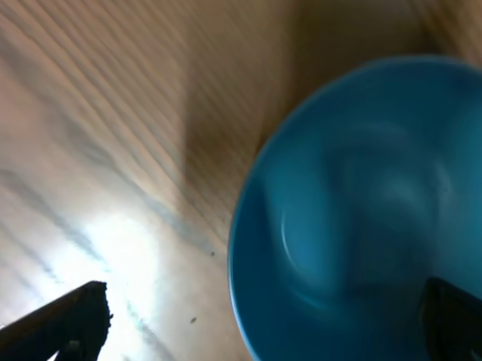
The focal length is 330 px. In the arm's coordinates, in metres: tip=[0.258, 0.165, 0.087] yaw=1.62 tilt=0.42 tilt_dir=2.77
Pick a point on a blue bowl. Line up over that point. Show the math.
Blue bowl: pixel (408, 187)
Where the gripper would land: (225, 227)
Gap right in the image ≈ 0.113 m
Gap up in the image ≈ 0.023 m
Image right, in the arm's axes = (cos(yaw), sin(yaw)) = (cos(1.62), sin(1.62)) = (-0.049, 0.999)
Image up, in the arm's axes = (-sin(yaw), cos(yaw)) = (-0.999, -0.049)
Move = gap right · image right + gap up · image up = 0.113 · (-0.049, 0.999) + 0.023 · (-0.999, -0.049) = (-0.029, 0.112) m
Goal = tip + move = (0.258, 0.165) + (-0.029, 0.112) = (0.229, 0.277) m
Length of the move = √((-0.029)² + 0.112²) = 0.116 m
Lined up to begin with (within 0.02 m)? 0.116 ≥ 0.02, so no
